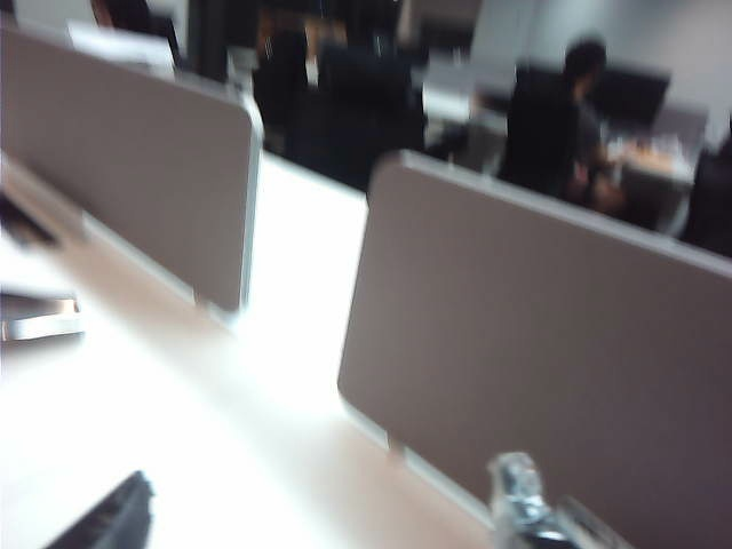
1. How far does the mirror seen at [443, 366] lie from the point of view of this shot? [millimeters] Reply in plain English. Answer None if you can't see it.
None
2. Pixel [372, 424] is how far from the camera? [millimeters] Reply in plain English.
Looks like 614 mm.
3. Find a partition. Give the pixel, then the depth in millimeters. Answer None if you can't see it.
[538, 344], 444 mm
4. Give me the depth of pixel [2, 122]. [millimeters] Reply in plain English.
About 1179 mm from the camera.
